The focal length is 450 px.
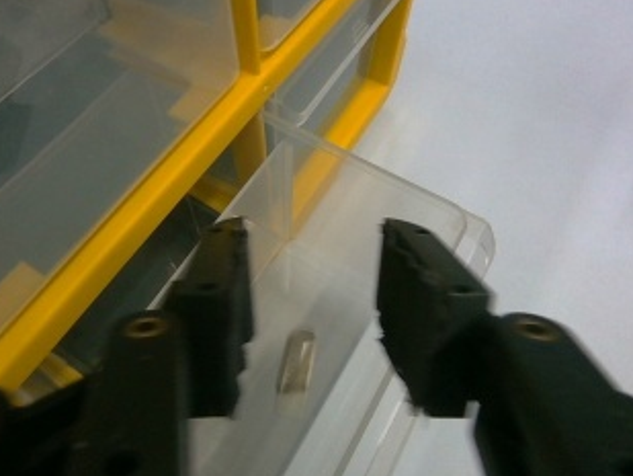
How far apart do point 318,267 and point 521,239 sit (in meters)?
0.117

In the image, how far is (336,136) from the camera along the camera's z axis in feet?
0.857

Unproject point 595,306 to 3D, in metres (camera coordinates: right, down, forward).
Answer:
(0.145, 0.036, 0.246)

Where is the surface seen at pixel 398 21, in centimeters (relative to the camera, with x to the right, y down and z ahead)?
(4.4, -11.7, 24.6)

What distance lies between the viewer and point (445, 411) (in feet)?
0.270

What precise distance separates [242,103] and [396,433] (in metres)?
0.108

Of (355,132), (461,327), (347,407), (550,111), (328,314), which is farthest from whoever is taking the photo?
(550,111)

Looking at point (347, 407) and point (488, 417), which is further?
point (347, 407)

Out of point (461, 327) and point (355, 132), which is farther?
point (355, 132)

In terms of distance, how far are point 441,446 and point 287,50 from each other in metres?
0.182

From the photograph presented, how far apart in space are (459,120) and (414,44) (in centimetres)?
7.7

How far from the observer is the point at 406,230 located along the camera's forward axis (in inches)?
3.91

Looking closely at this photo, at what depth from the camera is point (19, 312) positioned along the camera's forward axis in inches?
4.07

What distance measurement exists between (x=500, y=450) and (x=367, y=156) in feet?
0.764

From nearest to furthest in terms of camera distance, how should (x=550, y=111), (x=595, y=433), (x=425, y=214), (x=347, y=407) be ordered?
(x=595, y=433)
(x=425, y=214)
(x=347, y=407)
(x=550, y=111)

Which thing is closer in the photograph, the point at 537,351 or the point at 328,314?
the point at 537,351

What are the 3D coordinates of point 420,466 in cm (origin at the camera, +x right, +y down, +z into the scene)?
(4.6, 10.3, 20.4)

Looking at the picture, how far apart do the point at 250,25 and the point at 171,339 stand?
10.3 centimetres

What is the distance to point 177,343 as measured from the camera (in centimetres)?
6.6

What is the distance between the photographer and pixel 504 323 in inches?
2.89

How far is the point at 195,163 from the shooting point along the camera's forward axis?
0.438ft

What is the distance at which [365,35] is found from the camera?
0.196 m

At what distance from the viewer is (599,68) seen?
1.094 feet
